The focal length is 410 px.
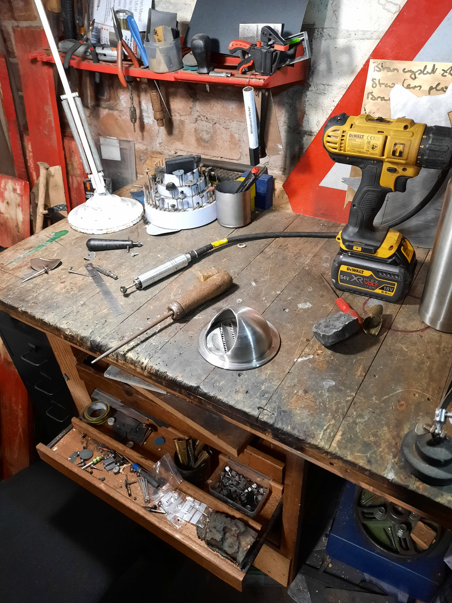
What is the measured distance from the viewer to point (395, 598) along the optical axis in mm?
1269

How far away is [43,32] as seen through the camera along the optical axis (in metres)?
1.65

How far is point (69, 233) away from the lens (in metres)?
1.31

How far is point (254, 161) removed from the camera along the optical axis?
125 centimetres

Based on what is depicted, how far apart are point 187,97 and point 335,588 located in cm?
171

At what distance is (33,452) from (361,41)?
1904 millimetres

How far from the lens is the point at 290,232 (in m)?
1.25

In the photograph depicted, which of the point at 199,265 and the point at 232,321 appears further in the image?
the point at 199,265

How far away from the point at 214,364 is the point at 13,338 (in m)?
0.90

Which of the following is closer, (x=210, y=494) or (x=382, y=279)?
(x=382, y=279)

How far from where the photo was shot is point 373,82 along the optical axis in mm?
1097

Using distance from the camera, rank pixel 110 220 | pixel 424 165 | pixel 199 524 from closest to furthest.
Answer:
pixel 424 165 < pixel 199 524 < pixel 110 220

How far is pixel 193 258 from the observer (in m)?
1.13

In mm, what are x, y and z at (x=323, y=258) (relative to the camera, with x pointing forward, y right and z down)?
(1159, 275, -120)

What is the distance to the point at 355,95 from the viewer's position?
3.80ft

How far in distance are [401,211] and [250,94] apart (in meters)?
0.54

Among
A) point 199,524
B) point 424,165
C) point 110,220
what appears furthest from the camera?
point 110,220

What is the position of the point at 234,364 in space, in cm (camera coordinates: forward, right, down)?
(85, 2, 13)

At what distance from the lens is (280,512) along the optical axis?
1.12 meters

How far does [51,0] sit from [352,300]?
4.98 ft

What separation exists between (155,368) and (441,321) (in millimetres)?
622

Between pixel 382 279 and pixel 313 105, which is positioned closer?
pixel 382 279

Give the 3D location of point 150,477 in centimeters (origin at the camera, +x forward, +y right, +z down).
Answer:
(121, -22, 51)
